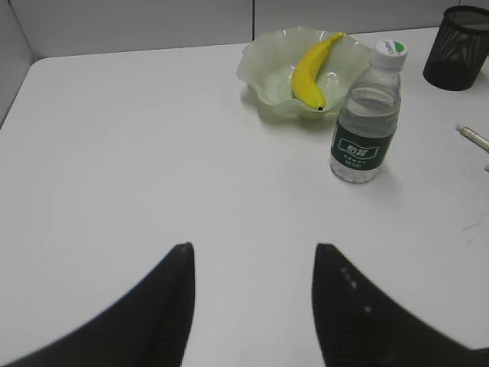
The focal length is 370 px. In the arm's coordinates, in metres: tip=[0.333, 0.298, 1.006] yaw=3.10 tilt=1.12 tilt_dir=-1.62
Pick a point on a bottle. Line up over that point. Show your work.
Bottle: pixel (368, 122)
Going straight down, the gripper lands: below the image
Error right in the image ≈ 0.130 m
Error up in the image ≈ 0.248 m
Image right, in the arm's axes = (cos(yaw), sin(yaw)) = (cos(3.10), sin(3.10)) = (-0.999, 0.042)
Image up, in the arm's axes = (-sin(yaw), cos(yaw)) = (-0.042, -0.999)
Move = error right * image right + error up * image up = 0.130 * (-0.999, 0.042) + 0.248 * (-0.042, -0.999) = (-0.140, -0.242) m
Target = tip + move = (0.333, 0.298) + (-0.140, -0.242) = (0.193, 0.056) m
Length of the move = sqrt((-0.140)^2 + (-0.242)^2) = 0.280 m
Lined up before moving (within 0.02 m)? 0.280 >= 0.02, so no
